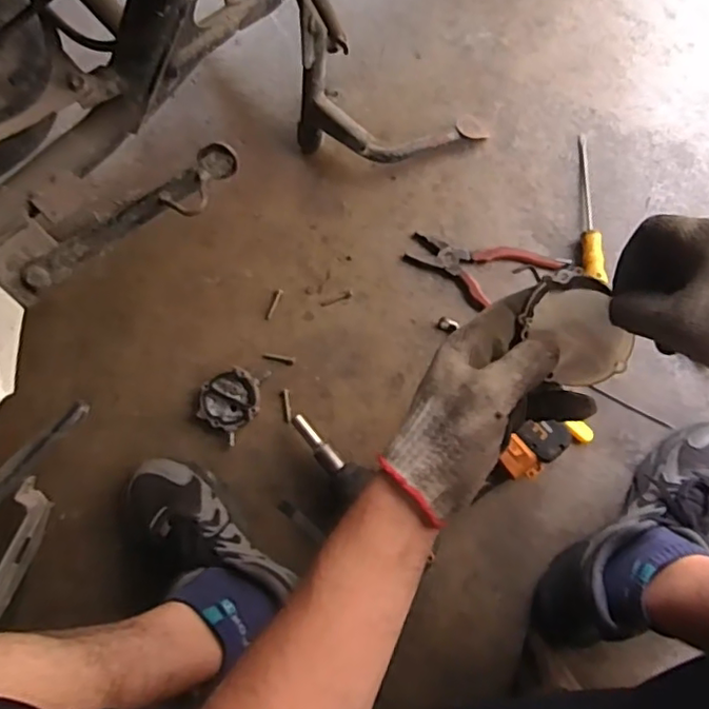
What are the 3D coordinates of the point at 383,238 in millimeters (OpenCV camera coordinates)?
(38, -145, 736)

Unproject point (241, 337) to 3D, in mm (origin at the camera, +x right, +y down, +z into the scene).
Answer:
(-135, -22, 746)

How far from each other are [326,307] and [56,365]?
326 millimetres

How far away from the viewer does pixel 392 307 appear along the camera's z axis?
2.375 feet

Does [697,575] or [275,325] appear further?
[275,325]

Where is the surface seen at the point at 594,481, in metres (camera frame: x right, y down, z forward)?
(0.275, 0.145, 0.671)

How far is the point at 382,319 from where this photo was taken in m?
0.723

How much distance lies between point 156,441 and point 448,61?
1.985 ft

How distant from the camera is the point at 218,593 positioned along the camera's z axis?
0.567 metres

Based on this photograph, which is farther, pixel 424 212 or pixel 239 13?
pixel 424 212

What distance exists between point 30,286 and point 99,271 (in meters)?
0.195

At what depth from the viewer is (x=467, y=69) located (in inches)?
29.98

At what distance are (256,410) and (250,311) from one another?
0.122m

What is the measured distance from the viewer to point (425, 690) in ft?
2.116

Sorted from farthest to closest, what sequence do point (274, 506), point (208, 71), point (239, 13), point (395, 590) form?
point (208, 71)
point (274, 506)
point (239, 13)
point (395, 590)

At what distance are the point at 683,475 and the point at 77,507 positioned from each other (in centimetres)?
67.3

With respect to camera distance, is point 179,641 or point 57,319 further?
point 57,319

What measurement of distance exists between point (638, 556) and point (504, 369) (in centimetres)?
31.9

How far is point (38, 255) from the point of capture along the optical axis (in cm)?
57.9

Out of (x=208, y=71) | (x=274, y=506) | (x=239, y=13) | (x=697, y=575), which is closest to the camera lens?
(x=697, y=575)

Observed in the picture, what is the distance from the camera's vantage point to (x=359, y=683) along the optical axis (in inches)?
13.82

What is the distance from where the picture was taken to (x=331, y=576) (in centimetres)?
34.6

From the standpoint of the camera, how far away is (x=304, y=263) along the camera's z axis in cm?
74.9
